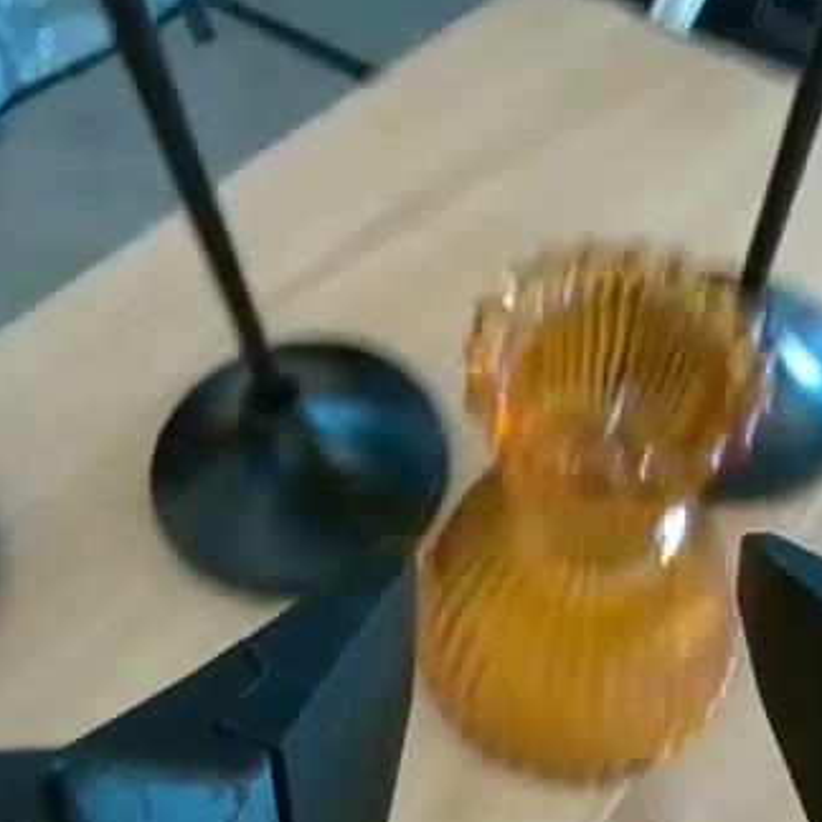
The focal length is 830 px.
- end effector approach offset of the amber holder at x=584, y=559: 2.0 centimetres
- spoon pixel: Not in the image
